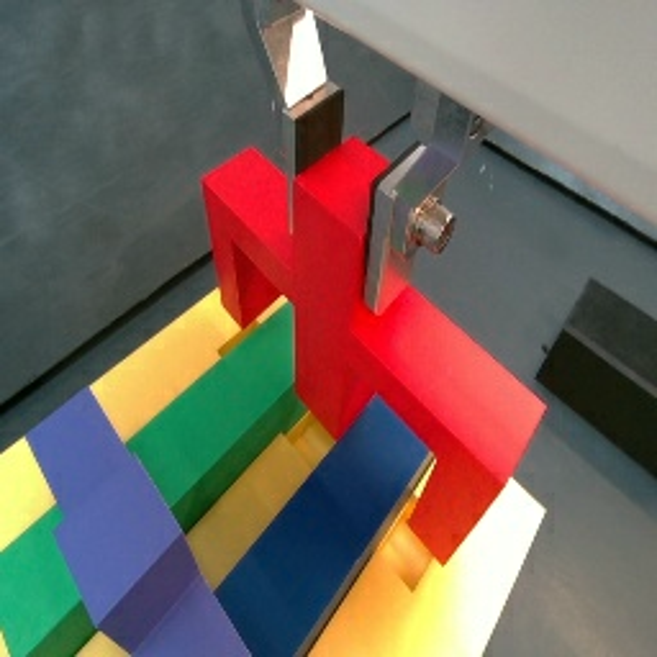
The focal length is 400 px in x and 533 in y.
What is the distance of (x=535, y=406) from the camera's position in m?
0.134

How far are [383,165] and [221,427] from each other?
12.6cm

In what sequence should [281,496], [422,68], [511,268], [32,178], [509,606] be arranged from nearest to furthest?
[422,68]
[281,496]
[509,606]
[32,178]
[511,268]

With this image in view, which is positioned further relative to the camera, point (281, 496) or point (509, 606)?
point (509, 606)

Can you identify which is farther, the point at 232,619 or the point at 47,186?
the point at 47,186

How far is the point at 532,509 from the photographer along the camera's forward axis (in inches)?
8.72

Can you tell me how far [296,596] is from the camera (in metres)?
0.164

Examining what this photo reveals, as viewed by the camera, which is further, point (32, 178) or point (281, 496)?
point (32, 178)

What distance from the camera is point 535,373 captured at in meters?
0.342

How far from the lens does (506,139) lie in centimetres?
51.7

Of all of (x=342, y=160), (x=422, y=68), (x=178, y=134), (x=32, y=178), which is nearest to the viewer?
(x=422, y=68)

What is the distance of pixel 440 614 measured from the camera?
0.192 meters

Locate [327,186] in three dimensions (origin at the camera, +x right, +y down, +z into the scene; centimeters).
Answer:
(0.2, -3.6, 13.3)

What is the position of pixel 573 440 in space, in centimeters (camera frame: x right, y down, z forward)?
(19.7, 6.4, 31.0)

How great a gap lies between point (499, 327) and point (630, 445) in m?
0.118

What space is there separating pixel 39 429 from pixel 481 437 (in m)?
0.186

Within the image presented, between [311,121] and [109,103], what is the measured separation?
0.925 ft

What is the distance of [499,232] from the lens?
43.9cm

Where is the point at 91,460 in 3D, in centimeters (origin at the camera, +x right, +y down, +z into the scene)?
(-10.0, 4.2, 17.4)

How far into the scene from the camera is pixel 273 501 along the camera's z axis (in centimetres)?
21.6

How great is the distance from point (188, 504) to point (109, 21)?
0.312 metres

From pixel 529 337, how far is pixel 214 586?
308 millimetres

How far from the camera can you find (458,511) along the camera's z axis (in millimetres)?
143
